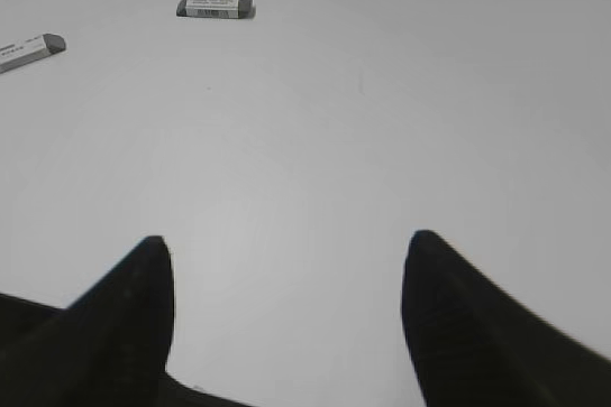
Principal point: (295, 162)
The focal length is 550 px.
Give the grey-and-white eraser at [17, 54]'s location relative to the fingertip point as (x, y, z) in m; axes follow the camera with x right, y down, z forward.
[-0.218, -0.111, 0.318]
